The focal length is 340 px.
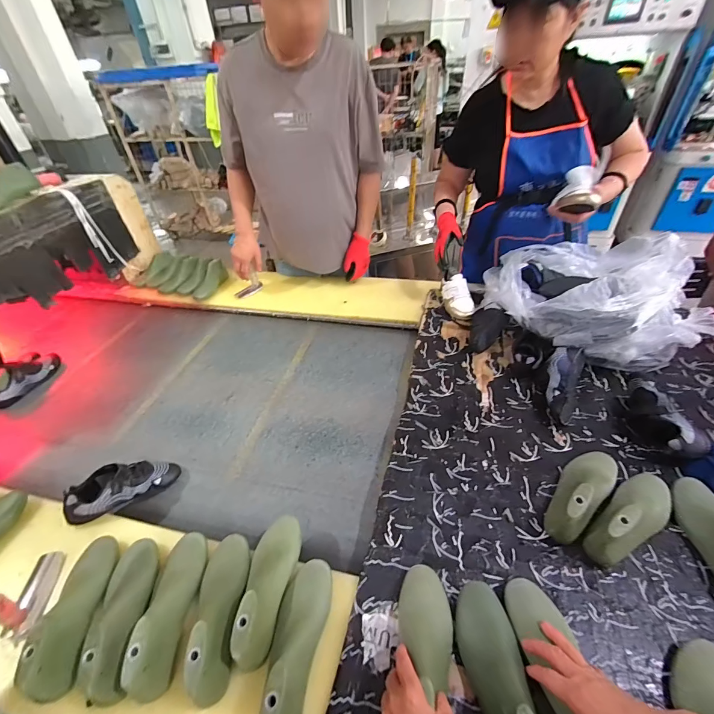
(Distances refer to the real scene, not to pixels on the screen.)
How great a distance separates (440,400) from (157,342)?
3.148 ft

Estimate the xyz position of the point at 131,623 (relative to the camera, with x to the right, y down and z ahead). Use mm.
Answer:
(-321, 379, 488)

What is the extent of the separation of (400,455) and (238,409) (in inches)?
18.20

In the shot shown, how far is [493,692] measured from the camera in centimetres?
42.8

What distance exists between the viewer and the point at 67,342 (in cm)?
119.5

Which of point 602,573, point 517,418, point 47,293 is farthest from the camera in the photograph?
point 47,293

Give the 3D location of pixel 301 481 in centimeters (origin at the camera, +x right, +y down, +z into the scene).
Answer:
(-12.4, 27.8, 76.3)

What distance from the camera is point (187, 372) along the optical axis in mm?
1042

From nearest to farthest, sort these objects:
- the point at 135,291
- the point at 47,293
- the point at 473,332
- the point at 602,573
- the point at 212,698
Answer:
the point at 212,698 < the point at 602,573 < the point at 473,332 < the point at 47,293 < the point at 135,291

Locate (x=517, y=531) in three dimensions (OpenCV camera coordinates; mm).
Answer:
(285, 310, 610)

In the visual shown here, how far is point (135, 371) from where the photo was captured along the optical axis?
3.581ft

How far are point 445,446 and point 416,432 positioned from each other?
6.9cm

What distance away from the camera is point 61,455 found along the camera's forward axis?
0.824 metres

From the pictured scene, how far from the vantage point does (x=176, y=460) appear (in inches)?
31.86

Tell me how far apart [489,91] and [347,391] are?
3.237 ft

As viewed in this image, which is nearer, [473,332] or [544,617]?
[544,617]

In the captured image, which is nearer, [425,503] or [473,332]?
[425,503]

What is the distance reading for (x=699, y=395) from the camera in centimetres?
82.3

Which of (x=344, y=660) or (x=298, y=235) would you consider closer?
(x=344, y=660)

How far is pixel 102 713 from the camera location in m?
0.460

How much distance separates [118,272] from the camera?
130.8 centimetres

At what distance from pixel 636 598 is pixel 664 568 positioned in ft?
0.274

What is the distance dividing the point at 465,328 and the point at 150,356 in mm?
1019
